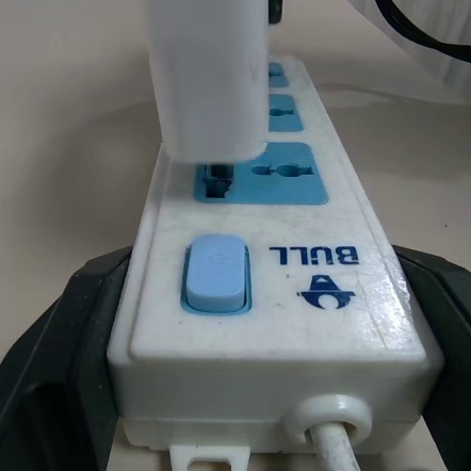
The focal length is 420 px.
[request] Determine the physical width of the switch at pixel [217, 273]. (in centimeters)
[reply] approximately 1.1 cm
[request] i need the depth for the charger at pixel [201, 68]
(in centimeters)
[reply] approximately 6.7 cm
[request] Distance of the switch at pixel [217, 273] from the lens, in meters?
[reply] approximately 0.079 m
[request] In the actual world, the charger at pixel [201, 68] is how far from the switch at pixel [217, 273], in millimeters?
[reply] approximately 36 mm
